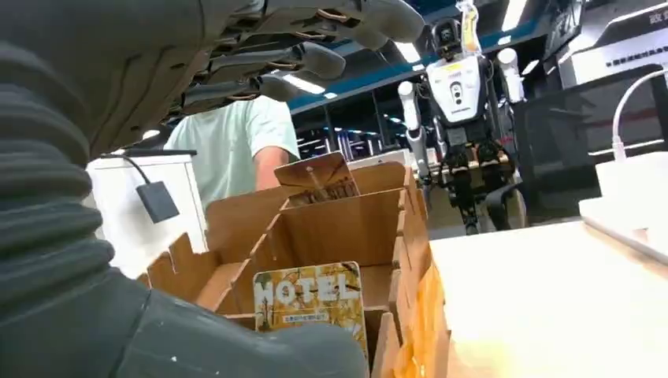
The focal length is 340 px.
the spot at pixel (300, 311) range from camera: 16.3 cm.
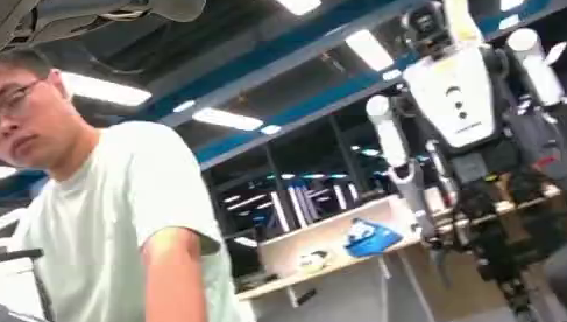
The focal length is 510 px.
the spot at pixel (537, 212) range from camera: 185.5 cm.
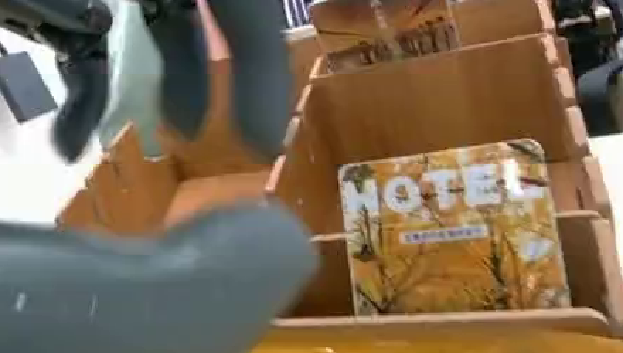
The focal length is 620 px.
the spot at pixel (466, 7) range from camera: 28.5 cm.
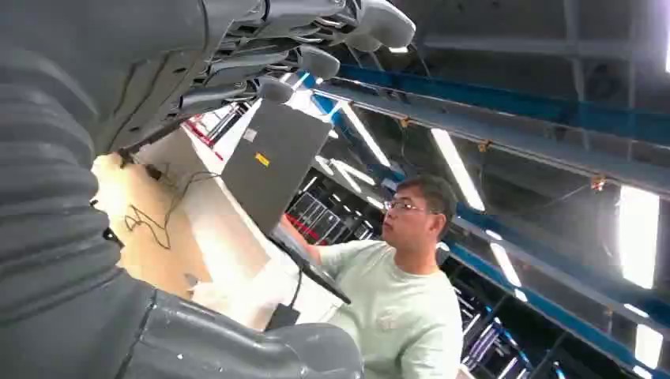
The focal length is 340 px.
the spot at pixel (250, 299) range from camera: 64.7 cm.
